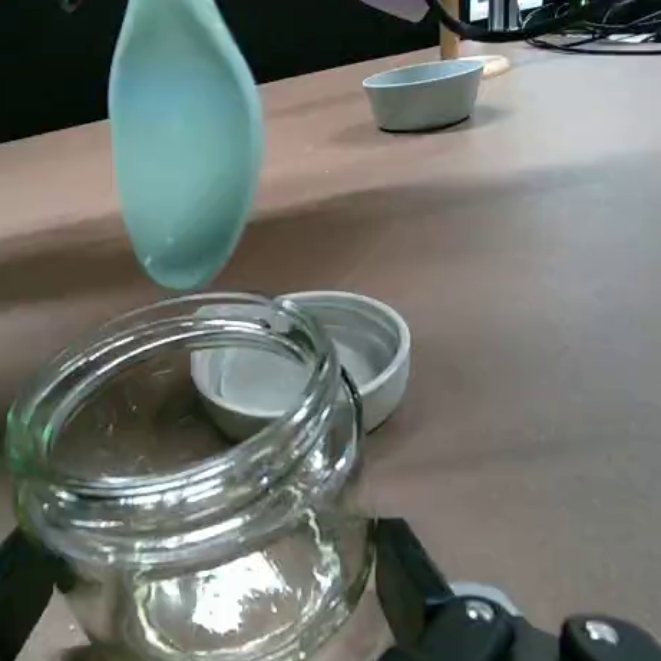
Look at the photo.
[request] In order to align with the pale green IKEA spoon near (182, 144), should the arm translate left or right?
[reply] Going by the photo, left.
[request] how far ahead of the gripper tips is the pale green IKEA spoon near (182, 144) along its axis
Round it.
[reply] 7cm in the pointing direction.
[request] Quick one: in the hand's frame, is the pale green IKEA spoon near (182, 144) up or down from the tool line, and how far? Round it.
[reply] Move the gripper 12cm up.
